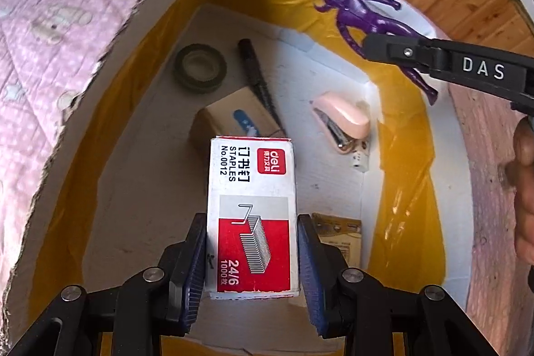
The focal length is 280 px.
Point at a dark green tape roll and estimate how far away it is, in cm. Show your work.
Position in the image: (201, 67)
Endpoints: (172, 69), (227, 69)
Size in the image = 227 - 172 = 55 px
Physical size ~ 4.9 cm
Depth = focal length * physical size / size in the image = 280 * 4.9 / 55 = 24.9 cm
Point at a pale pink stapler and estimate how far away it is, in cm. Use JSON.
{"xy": [342, 122], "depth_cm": 24.5}
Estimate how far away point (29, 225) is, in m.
0.066
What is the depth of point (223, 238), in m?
0.105
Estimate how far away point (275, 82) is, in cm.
27.1
